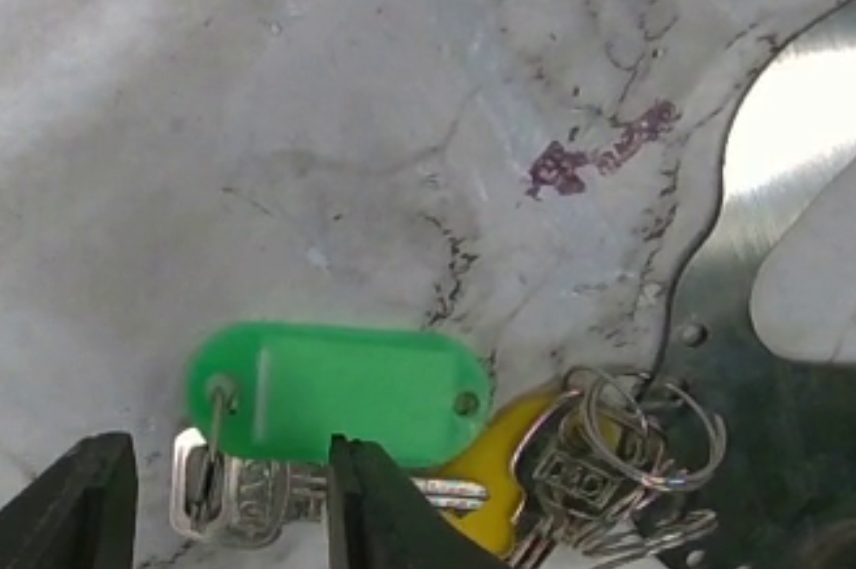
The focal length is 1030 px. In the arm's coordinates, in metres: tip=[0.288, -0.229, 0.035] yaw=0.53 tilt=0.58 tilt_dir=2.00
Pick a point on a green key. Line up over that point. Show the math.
Green key: pixel (405, 392)
Where the gripper would land: (229, 425)
Offset right in the image: about 0.028 m
Offset up in the image: about 0.004 m
Image right, in the arm's axes = (cos(yaw), sin(yaw)) = (cos(0.53), sin(0.53)) = (0.863, 0.506)
Image up, in the arm's axes = (-sin(yaw), cos(yaw)) = (-0.506, 0.863)
Move = offset right * image right + offset up * image up = 0.028 * (0.863, 0.506) + 0.004 * (-0.506, 0.863) = (0.022, 0.018) m
Target = tip + move = (0.288, -0.229) + (0.022, 0.018) = (0.310, -0.211) m
Length of the move = sqrt(0.022^2 + 0.018^2) = 0.028 m
Lined up before moving (within 0.02 m)? 0.028 >= 0.02, so no
